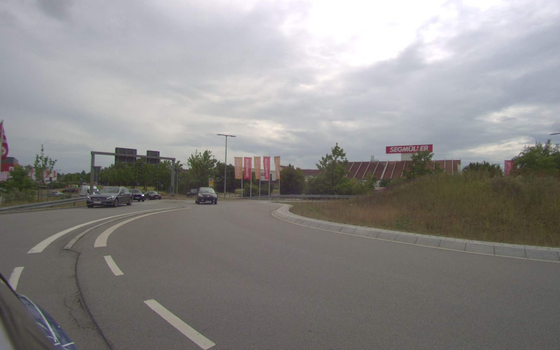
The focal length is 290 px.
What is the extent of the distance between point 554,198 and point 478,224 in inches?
127

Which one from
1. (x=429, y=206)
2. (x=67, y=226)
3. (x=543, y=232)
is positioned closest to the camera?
(x=543, y=232)

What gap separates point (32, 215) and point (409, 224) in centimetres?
1819

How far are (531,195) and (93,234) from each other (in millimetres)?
15666

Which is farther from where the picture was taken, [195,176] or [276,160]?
[195,176]

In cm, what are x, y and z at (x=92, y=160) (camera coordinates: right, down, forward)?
(-2660, -201, 4113)

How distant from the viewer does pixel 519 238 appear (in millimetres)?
8311

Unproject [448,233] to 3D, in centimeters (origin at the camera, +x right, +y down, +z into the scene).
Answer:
(588, 199, 1033)

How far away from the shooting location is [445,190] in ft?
51.1

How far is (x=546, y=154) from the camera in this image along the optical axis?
191 feet

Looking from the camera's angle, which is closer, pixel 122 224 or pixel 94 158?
pixel 122 224

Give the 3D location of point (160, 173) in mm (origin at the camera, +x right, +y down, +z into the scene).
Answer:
(-30671, -462, 74591)

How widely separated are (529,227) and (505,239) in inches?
54.3

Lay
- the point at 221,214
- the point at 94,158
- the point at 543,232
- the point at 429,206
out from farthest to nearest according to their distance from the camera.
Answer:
the point at 94,158 → the point at 221,214 → the point at 429,206 → the point at 543,232

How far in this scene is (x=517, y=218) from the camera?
1048cm

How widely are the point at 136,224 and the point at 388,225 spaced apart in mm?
10096

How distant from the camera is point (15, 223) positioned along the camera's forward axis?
38.4 ft

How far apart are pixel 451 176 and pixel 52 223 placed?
21.7 metres

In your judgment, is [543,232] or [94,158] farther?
[94,158]

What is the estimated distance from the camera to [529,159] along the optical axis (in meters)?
53.0

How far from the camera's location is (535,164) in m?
53.1

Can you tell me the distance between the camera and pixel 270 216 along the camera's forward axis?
573 inches

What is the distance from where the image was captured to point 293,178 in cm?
7863
